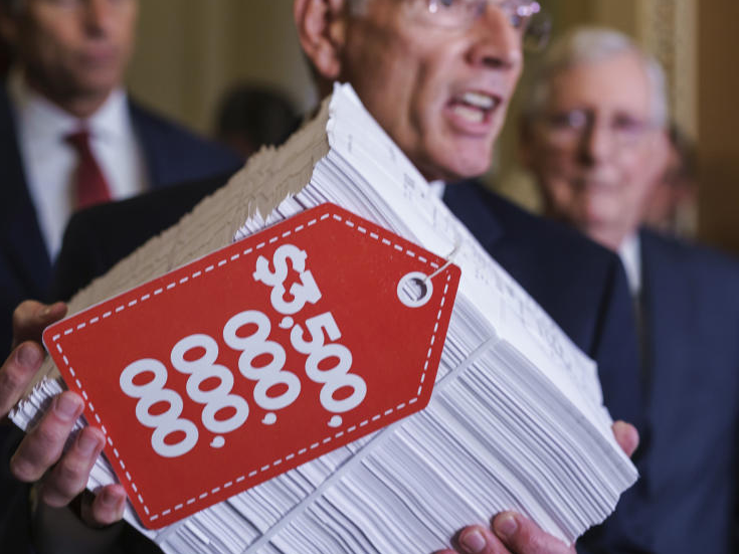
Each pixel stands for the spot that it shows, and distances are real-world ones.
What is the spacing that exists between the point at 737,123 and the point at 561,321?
6.92 feet

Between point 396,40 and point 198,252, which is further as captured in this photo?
point 396,40

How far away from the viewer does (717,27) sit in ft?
10.5

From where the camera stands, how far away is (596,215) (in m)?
2.26

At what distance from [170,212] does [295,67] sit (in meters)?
4.04

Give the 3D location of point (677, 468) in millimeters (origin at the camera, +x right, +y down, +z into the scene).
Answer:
(607, 377, 2015)

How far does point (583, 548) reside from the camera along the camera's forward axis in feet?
3.95

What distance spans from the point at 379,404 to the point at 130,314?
8.1 inches

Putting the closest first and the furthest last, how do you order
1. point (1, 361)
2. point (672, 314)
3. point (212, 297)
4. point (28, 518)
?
point (212, 297) < point (28, 518) < point (1, 361) < point (672, 314)

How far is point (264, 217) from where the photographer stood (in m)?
0.78

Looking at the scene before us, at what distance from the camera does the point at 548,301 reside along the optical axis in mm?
1339

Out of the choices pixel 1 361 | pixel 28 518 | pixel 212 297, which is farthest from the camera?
pixel 1 361

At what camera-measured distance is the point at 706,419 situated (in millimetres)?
2131

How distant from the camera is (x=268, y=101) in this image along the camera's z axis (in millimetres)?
4094

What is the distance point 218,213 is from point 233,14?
5.07 metres

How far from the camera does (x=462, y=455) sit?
2.78 ft

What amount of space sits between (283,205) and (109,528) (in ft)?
1.59

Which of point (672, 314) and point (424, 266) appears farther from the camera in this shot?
point (672, 314)

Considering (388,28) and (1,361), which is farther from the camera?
(1,361)

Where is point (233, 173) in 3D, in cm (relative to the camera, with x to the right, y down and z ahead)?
(-18, -14, 136)

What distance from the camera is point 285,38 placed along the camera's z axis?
198 inches

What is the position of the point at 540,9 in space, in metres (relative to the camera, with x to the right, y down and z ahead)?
(0.22, -0.34, 1.29)

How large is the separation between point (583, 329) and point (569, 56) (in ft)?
4.05
